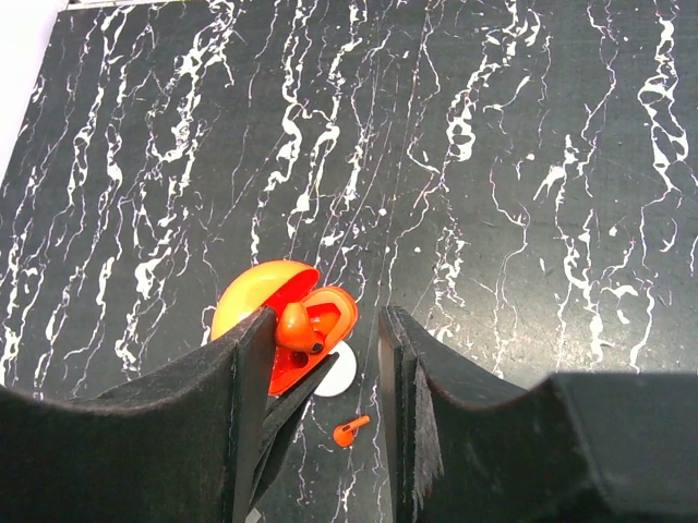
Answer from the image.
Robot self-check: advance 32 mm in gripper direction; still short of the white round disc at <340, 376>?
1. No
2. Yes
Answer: 2
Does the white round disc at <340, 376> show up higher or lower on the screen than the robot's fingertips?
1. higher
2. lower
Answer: 2
